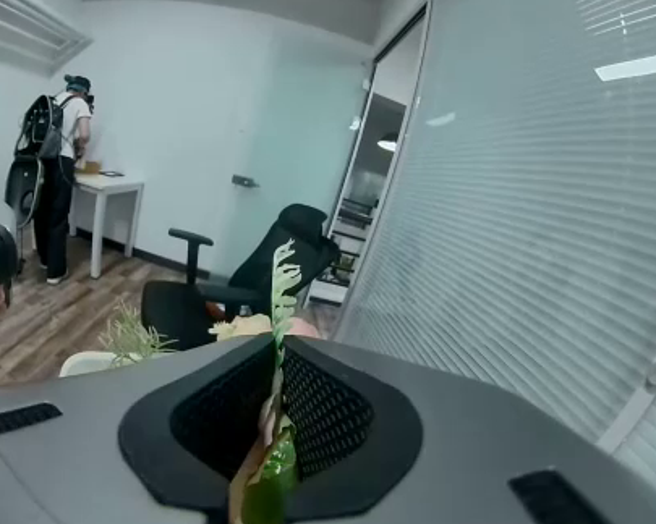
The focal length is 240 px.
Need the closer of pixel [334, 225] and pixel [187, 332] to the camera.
pixel [187, 332]

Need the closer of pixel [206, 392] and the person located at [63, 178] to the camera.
pixel [206, 392]

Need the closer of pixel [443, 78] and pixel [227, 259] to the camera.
pixel [443, 78]

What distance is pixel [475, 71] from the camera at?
63.4 centimetres

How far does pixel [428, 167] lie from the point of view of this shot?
87.3 centimetres

